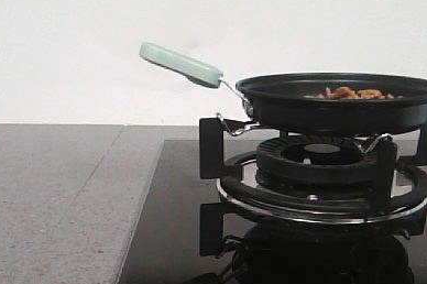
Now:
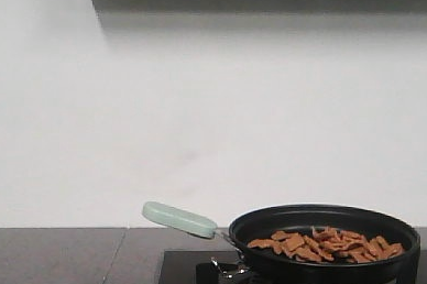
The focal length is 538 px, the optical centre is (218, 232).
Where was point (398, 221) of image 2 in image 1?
[422, 81]
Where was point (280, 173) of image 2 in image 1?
[289, 64]
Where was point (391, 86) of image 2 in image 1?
out of view
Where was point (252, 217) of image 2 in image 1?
[260, 82]
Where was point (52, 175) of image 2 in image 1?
[44, 64]
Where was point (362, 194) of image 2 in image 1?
hidden
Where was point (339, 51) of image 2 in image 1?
out of view
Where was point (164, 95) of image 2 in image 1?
out of view
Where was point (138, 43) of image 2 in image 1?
out of view
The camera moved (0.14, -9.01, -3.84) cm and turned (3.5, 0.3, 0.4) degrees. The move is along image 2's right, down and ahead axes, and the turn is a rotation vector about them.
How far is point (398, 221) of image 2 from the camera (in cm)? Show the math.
In image 1: (422, 81)
Lens distortion: small
Without the rotation = (422, 81) rotated by (-3.5, -0.3, -0.4) degrees = (415, 115)
Shift in y = 115 − 221 = -106 px
Pixels from centre = 115 − 232 = -117 px
Depth = (focal length × move down − pixels from centre × move ahead) / shift = (538 × (-9.01) − (-117) × (-3.84)) / (-106) = (-4847.38 − 449.28) / (-106) = -5296.66 / (-106) = 50.0 cm
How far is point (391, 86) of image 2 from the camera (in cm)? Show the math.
In image 1: out of view, so can't triangulate
Estimated depth ≈ 70.0 cm
